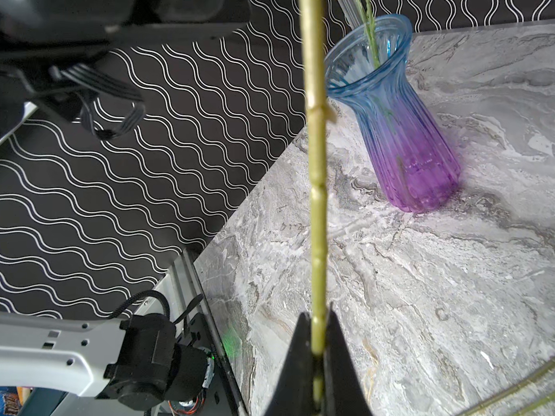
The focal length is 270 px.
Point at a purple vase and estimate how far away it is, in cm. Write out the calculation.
Position in the image: (416, 166)
Opposite edges: (358, 27), (421, 212)
Span in pixels = √((421 - 358)² + (212 - 27)²) = 195 px
Real span ≈ 22.2 cm
Depth = focal length · real span / span in pixels = 270 · 22.2 / 195 = 30.7 cm
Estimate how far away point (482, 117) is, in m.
0.40
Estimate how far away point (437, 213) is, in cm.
35.7
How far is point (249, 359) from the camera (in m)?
0.39
